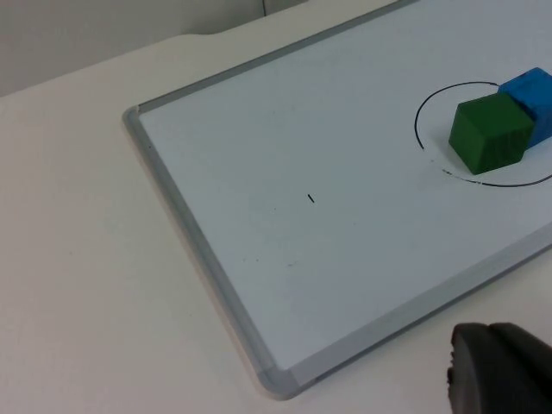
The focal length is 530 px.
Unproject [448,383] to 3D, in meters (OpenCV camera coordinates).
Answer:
(0.122, 0.121, 0.385)

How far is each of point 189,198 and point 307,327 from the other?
0.19 m

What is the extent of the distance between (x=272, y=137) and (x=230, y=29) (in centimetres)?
23.8

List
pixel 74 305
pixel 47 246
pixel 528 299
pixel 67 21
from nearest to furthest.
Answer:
pixel 528 299, pixel 74 305, pixel 47 246, pixel 67 21

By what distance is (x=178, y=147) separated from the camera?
0.58m

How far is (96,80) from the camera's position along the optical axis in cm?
68.3

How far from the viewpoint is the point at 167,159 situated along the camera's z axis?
1.871 ft

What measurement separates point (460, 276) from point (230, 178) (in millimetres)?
241

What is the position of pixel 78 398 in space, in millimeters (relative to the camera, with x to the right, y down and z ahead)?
(-154, 140, 409)

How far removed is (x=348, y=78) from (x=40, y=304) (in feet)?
1.34

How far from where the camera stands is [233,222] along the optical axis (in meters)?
0.50

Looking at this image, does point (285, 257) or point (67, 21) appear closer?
point (285, 257)

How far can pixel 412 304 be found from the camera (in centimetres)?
42.9

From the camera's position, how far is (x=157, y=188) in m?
0.55

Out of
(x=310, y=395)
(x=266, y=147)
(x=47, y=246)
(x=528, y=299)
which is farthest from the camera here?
(x=266, y=147)

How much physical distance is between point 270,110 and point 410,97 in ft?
0.52

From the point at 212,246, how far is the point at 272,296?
0.08m

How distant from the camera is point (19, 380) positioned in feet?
1.39

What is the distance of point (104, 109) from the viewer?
0.64 m

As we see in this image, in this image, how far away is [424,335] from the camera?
41.3 centimetres

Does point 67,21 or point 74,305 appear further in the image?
point 67,21

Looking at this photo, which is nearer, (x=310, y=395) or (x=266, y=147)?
(x=310, y=395)

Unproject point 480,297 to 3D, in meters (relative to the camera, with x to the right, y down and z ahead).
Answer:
(0.162, 0.065, 0.428)
